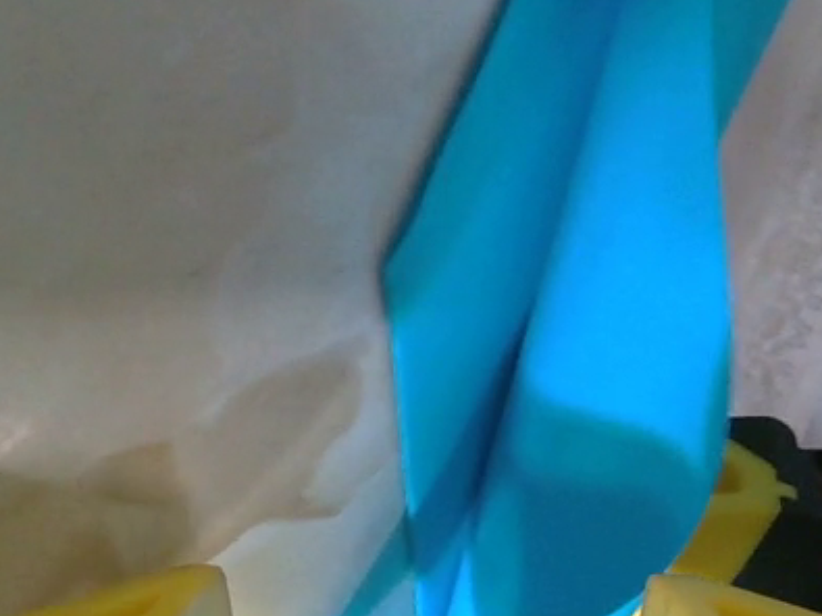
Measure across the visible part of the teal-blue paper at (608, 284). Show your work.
Actual span ≈ 4.2 cm
Opposite edges: (397, 242), (726, 308)
Span in pixels = sqrt((726 - 397)^2 + (308 - 242)^2) = 336 px
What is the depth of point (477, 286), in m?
0.121
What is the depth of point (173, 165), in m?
0.073
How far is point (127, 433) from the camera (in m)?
0.081
